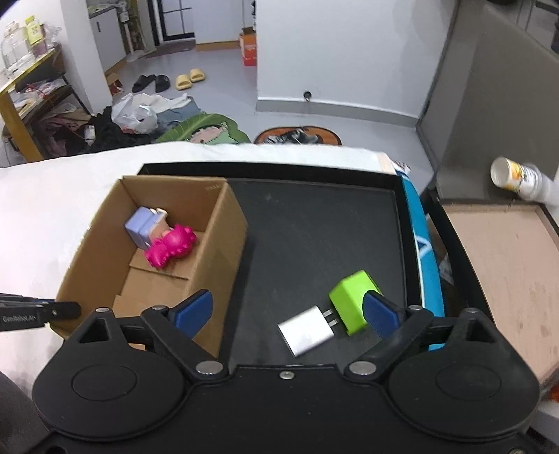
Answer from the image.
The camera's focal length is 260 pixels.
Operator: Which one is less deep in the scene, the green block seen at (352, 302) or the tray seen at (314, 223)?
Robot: the green block
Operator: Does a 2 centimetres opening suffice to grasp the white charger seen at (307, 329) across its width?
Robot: no
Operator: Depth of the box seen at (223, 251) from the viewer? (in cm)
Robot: 25.0 centimetres
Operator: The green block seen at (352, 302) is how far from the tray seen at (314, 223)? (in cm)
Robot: 13.4 centimetres
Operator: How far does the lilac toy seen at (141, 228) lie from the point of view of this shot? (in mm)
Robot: 286 millimetres
